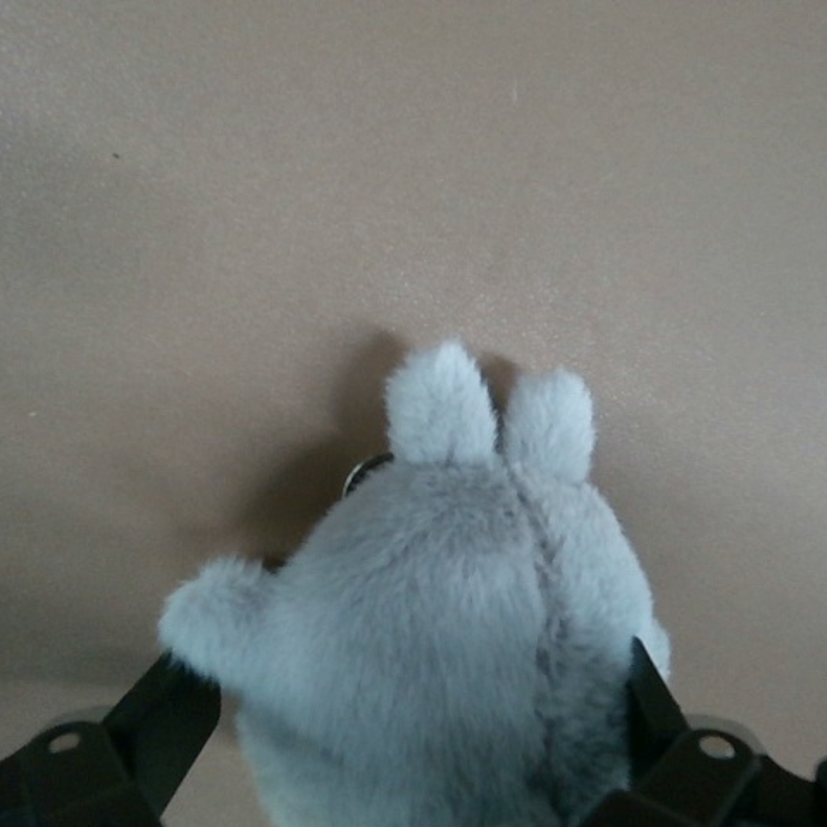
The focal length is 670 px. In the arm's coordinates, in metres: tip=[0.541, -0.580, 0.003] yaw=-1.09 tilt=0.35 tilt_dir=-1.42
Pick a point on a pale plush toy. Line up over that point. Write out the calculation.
Pale plush toy: pixel (429, 667)
Where the gripper would land: (409, 673)
Error right in the image ≈ -0.006 m, after correcting for the viewing angle (in raw pixels, the point is right of the landing spot)
Error up in the image ≈ 0.026 m
Image right, in the arm's axes = (cos(yaw), sin(yaw)) = (cos(-1.09), sin(-1.09)) = (0.462, -0.887)
Image up, in the arm's axes = (-sin(yaw), cos(yaw)) = (0.887, 0.462)
Move = error right × image right + error up × image up = -0.006 × (0.462, -0.887) + 0.026 × (0.887, 0.462) = (0.020, 0.017) m
New position = tip + move = (0.541, -0.580) + (0.020, 0.017) = (0.561, -0.563) m
Distance to move = √(0.020² + 0.017²) = 0.026 m
Lined up before moving (within 0.02 m)? 0.026 ≥ 0.02, so no
